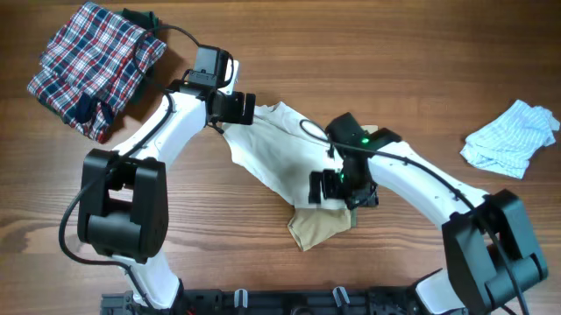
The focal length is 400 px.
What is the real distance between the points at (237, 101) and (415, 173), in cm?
41.2
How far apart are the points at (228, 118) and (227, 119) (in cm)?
0.3
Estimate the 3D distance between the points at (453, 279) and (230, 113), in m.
0.519
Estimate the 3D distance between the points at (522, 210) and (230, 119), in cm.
54.7
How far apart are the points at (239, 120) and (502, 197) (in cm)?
51.2
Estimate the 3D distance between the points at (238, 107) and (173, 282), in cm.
35.8
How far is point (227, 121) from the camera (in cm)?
82.3
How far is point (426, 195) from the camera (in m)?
0.500
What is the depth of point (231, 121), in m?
0.821
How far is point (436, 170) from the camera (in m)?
0.527
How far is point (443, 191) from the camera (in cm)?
48.9
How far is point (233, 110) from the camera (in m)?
0.820
